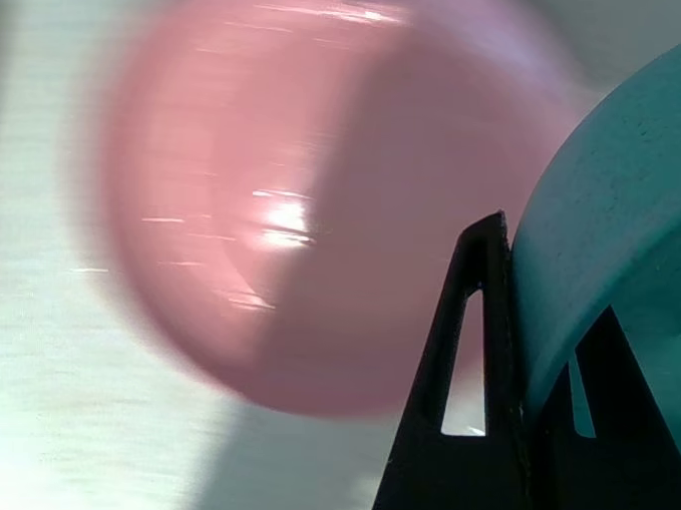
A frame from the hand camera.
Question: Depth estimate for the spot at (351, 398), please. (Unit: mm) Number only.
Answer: 294

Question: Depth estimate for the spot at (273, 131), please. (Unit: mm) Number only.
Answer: 273

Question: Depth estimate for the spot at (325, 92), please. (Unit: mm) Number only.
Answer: 269

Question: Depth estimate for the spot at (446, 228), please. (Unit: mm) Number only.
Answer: 284

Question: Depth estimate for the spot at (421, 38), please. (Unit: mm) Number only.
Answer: 262

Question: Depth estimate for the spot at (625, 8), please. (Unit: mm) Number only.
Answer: 260

